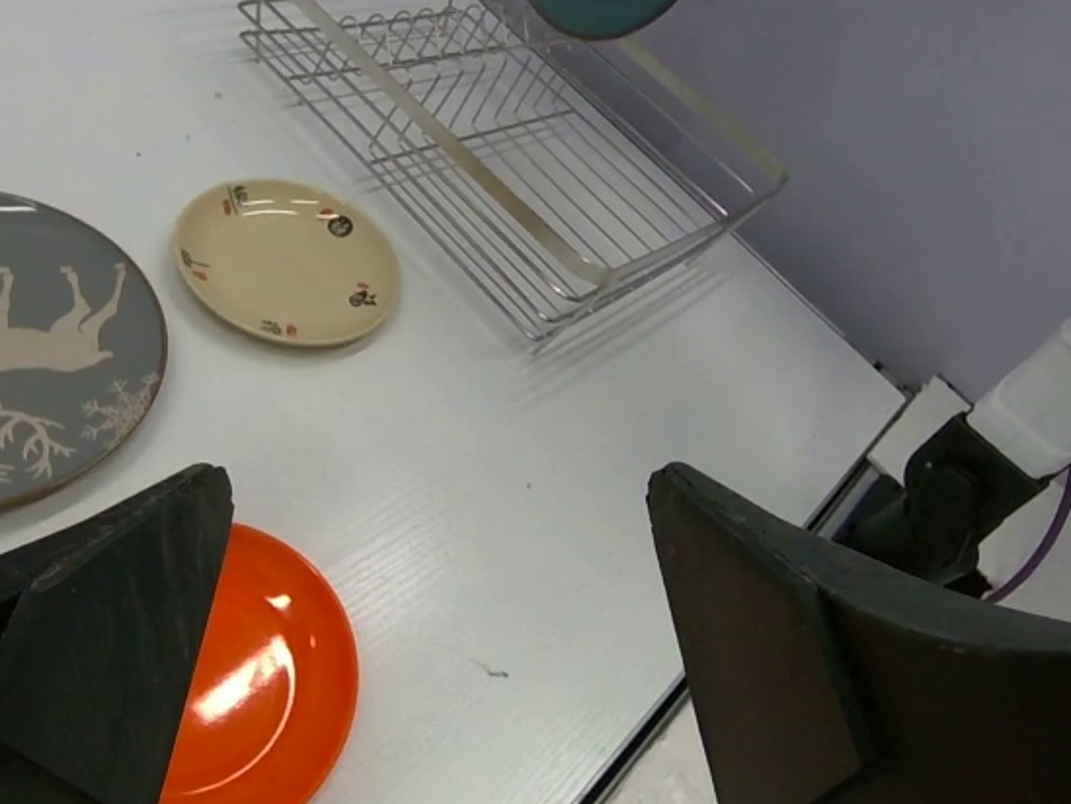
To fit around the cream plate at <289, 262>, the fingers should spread 15 cm.
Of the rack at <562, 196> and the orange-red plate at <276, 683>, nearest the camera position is the orange-red plate.
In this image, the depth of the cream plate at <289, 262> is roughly 52 cm.
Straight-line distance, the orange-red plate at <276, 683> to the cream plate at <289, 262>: 28 cm.
